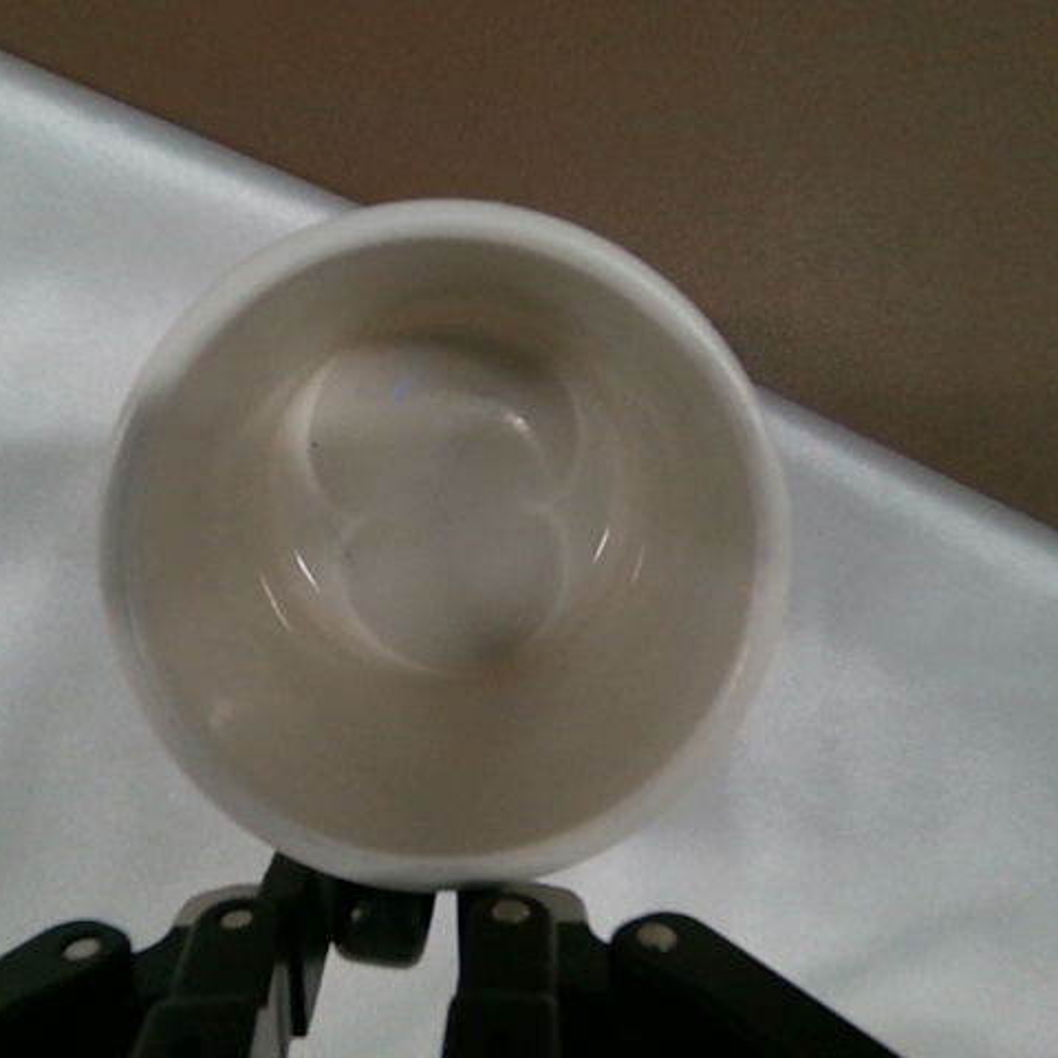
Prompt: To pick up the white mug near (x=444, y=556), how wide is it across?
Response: 13.2 cm

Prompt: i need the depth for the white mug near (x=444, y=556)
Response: 18.4 cm

